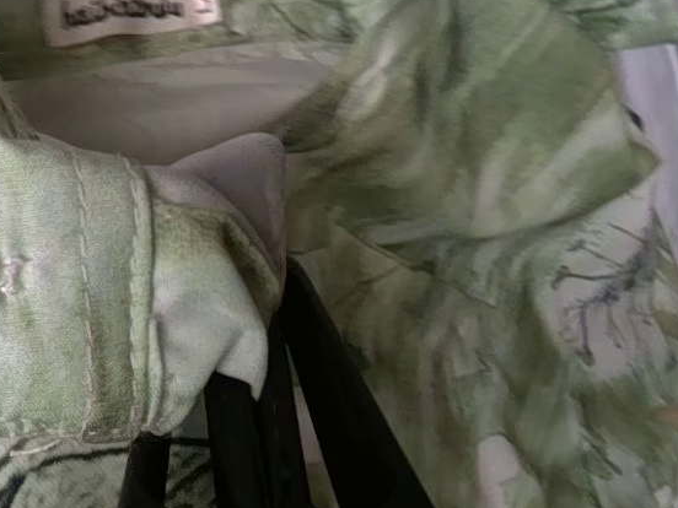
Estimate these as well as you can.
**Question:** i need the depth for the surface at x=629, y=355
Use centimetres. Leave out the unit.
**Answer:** 40.4

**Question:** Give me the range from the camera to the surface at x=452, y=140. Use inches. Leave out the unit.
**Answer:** 10.1

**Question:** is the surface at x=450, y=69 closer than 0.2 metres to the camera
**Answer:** No

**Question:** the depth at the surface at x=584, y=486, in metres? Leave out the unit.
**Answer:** 0.388

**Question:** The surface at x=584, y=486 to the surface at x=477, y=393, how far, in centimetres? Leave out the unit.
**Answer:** 8.8

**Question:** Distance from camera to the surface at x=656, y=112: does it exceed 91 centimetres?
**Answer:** No

